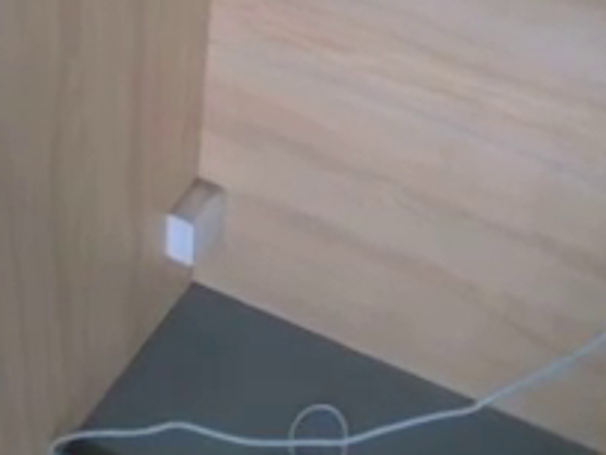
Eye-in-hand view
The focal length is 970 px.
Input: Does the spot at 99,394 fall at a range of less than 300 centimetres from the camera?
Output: Yes
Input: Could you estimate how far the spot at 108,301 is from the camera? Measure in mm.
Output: About 1245 millimetres from the camera.
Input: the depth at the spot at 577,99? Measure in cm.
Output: Its depth is about 109.3 centimetres.
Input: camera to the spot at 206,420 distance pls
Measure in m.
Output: It's 1.384 metres away.
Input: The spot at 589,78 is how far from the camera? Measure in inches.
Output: About 42.1 inches from the camera.
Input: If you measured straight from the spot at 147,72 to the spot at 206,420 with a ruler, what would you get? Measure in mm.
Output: Somewhere around 555 millimetres.
